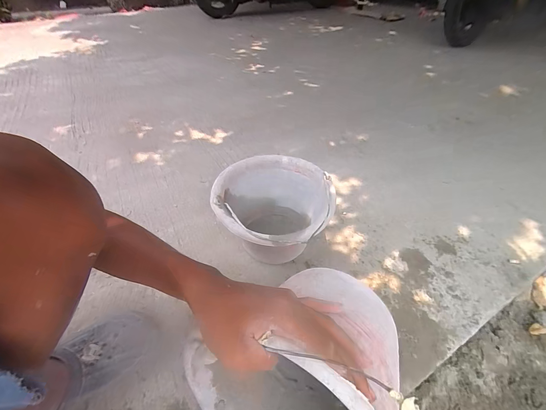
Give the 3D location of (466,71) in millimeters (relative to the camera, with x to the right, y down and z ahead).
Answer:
(935, -644, 1264)

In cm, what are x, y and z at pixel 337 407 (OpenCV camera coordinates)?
(9.5, 29.7, 38.4)

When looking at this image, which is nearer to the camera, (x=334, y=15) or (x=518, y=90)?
(x=518, y=90)

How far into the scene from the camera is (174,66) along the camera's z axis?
1.478m

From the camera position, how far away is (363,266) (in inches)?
23.58

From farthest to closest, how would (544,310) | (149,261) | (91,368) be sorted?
(544,310) > (91,368) > (149,261)

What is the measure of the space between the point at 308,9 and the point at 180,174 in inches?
93.75

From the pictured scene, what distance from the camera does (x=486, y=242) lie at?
646mm

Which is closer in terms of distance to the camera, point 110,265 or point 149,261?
point 149,261

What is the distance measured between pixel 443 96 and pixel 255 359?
4.776 ft

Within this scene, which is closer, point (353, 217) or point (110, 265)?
point (110, 265)

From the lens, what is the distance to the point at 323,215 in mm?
471

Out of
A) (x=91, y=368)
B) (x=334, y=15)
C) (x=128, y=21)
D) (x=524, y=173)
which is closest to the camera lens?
(x=91, y=368)

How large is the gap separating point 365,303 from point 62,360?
46.0 cm

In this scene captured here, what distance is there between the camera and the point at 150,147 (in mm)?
903

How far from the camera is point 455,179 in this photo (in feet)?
2.643

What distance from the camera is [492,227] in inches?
26.66

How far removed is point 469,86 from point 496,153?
0.649m

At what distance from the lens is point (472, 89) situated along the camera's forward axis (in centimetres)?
127.4

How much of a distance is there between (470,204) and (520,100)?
1.002 meters

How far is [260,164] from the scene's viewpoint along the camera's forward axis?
61.5 cm

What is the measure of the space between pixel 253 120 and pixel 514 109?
4.015 ft

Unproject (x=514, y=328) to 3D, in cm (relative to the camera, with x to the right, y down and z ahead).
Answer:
(53.6, 27.4, 58.0)
